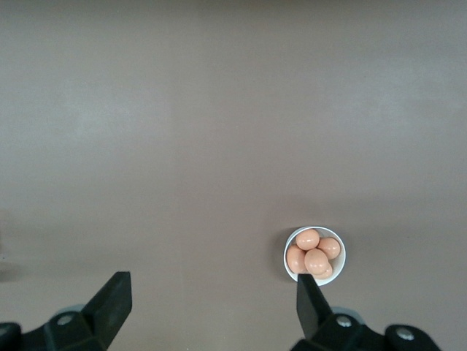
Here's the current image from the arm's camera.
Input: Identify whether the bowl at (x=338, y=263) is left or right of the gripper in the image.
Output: Right.
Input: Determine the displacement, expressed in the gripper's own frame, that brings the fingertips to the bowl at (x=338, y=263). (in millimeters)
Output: Right: 213 mm; down: 151 mm; forward: 361 mm.
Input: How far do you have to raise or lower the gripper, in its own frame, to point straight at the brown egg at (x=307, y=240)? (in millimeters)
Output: Down: 103 mm.
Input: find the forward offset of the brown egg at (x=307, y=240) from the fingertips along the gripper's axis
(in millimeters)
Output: 355 mm.
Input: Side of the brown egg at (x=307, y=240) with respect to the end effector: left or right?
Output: Right.
